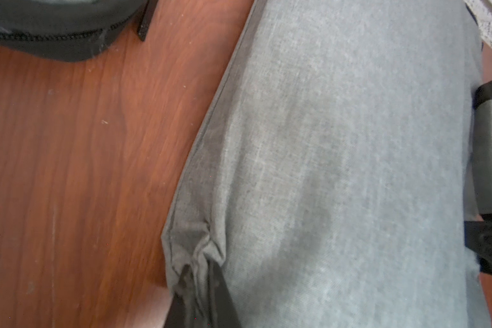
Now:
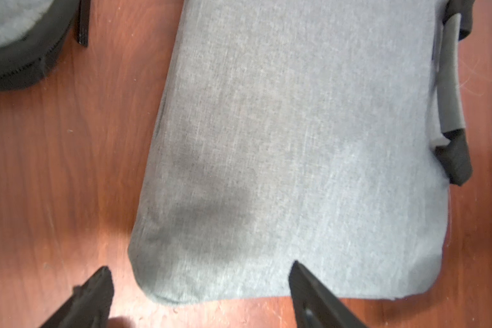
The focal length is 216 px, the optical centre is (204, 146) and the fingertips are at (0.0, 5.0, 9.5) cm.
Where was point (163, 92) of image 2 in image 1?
[211, 105]
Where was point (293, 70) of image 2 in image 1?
[366, 106]
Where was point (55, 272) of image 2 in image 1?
[39, 299]
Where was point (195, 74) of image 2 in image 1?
[261, 91]
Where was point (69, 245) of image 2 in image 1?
[67, 264]
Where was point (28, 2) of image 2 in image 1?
out of view
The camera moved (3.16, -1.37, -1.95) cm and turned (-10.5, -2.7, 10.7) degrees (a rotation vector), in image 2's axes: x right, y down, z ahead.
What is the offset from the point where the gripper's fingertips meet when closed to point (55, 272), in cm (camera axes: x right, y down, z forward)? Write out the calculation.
Same point in image 1: (39, 299)
Lens distortion: small
With the camera's turn undone = (39, 299) rotated by (10.5, 2.7, -10.7) degrees = (94, 265)
Shift in x = 94 - 55 = 39 px
Pixels from centre = 94 - 204 = -110 px
Depth = (focal length * move right - pixels from centre * move ahead) / shift = (216 * 3.16 - (-110) * (-1.95)) / 39 = (682.56 - 214.5) / 39 = 468.06 / 39 = 12.0 cm
Right of the camera ~ -8.3 cm
Down from the camera ~ 6.6 cm
Offset = (right, down, depth) - fingertips = (-8.3, 6.6, 12.0) - (0.0, 5.0, 9.5) = (-8.3, 1.6, 2.5) cm
Would closing now pinch that exact spot? no
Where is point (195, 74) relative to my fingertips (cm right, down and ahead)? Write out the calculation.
Same point in image 1: (261, 91)
Lens distortion: small
With the camera's turn undone = (261, 91) rotated by (10.5, 2.7, -10.7) degrees = (260, 34)
Shift in x = 260 - 195 = 65 px
Pixels from centre = 260 - 204 = 56 px
Depth = (focal length * move right - pixels from centre * move ahead) / shift = (216 * 3.16 - 56 * (-1.95)) / 65 = (682.56 - (-109.2)) / 65 = 791.76 / 65 = 12.2 cm
Right of the camera ~ -0.5 cm
Down from the camera ~ -3.8 cm
Offset = (right, down, depth) - fingertips = (-0.5, -3.8, 12.2) - (0.0, 5.0, 9.5) = (-0.5, -8.8, 2.7) cm
Would closing now pinch that exact spot? no
